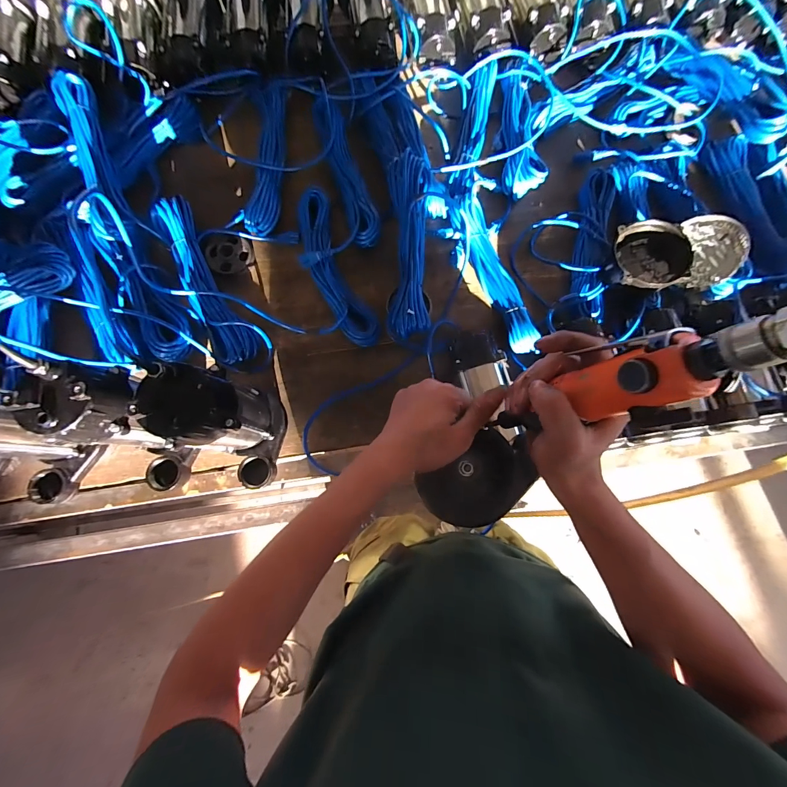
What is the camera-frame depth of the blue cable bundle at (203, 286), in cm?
64.6
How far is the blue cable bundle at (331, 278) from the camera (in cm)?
67.0
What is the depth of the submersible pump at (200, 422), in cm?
47.2
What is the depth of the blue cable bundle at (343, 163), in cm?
70.9
